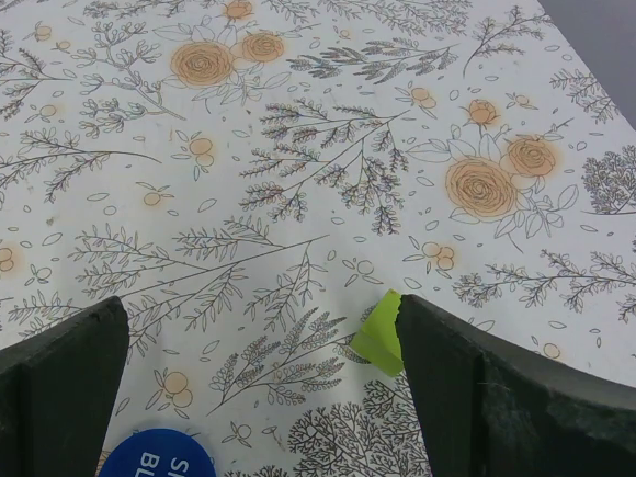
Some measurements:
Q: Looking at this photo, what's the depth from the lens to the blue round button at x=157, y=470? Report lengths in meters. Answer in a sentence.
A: The blue round button at x=157, y=470 has a depth from the camera of 0.182 m.
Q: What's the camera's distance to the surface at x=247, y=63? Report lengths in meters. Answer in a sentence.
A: The range from the camera to the surface at x=247, y=63 is 0.298 m.
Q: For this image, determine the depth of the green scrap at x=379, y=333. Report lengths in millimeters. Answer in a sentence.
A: From the viewpoint of this photo, the green scrap at x=379, y=333 is 200 mm away.
